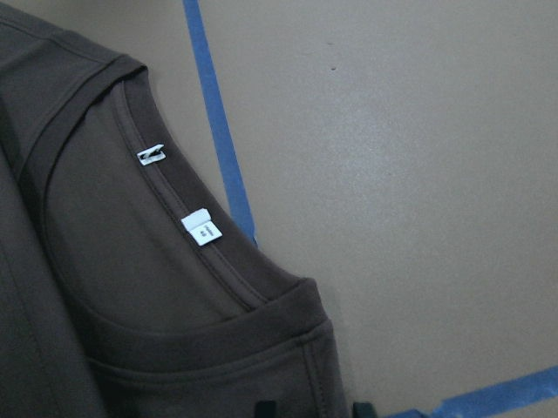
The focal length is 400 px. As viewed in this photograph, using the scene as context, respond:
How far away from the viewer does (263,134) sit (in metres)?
0.23

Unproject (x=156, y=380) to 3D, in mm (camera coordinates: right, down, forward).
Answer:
(-53, 75, 174)

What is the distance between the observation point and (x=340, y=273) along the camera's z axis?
0.19m

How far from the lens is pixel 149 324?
7.19 inches

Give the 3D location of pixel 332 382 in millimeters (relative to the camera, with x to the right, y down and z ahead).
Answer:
(21, 72, 165)

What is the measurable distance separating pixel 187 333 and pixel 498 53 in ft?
0.77

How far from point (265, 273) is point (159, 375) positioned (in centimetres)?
6.3

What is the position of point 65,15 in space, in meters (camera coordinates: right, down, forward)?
(-0.152, -0.137, 0.284)

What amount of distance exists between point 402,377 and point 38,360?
158 mm

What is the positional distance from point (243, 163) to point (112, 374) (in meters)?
0.12

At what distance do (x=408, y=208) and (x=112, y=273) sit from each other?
14.8 centimetres

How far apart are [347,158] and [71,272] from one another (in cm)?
15.1

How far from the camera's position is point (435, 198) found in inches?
7.89

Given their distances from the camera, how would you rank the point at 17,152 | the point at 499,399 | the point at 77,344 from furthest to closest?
the point at 17,152 > the point at 77,344 > the point at 499,399

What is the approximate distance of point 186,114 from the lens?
0.775 ft

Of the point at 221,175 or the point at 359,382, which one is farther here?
the point at 221,175

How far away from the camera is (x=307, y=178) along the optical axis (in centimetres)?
21.1

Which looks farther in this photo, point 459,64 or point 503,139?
point 459,64

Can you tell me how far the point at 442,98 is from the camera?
0.23 metres

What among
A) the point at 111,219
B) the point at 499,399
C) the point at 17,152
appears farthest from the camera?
the point at 17,152

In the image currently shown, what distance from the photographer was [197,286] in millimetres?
189

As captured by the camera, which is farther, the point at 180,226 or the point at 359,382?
the point at 180,226

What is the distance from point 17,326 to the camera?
18.5 cm
